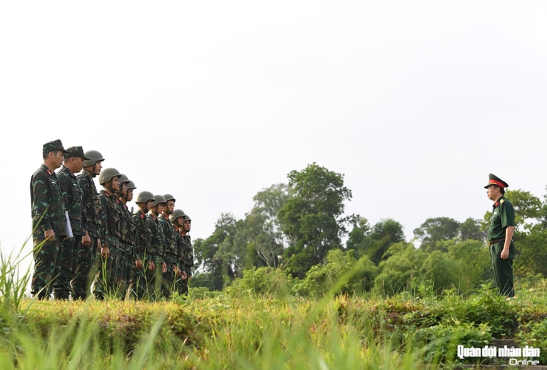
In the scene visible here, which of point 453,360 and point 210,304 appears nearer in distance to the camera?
point 453,360

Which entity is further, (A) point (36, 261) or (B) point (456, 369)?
(A) point (36, 261)

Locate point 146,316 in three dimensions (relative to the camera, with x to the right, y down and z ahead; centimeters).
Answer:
(-111, 114, 571)

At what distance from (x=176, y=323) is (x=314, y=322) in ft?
4.41

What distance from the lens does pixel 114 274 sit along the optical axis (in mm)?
11648

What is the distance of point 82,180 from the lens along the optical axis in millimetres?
10961

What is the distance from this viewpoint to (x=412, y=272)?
566 centimetres

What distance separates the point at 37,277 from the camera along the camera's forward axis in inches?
351

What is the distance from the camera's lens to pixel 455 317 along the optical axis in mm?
6387

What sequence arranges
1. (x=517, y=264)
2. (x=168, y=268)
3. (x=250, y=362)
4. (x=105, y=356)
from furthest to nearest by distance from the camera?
(x=517, y=264), (x=168, y=268), (x=105, y=356), (x=250, y=362)

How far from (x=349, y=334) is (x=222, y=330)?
4.44 feet

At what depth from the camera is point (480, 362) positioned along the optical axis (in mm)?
5473

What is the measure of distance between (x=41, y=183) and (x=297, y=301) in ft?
16.6

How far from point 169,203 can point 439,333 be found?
10963 mm

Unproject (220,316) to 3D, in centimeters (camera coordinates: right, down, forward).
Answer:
(-46, 114, 568)

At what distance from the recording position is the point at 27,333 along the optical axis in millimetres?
5055

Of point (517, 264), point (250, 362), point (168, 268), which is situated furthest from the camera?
point (517, 264)

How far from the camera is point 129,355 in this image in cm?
534

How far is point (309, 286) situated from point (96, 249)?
294 inches

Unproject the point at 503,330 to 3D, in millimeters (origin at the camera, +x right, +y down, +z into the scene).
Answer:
(2195, 1393, 6270)

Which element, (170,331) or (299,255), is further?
(299,255)

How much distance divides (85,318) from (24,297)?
227cm

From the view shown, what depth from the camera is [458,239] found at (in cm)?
6844
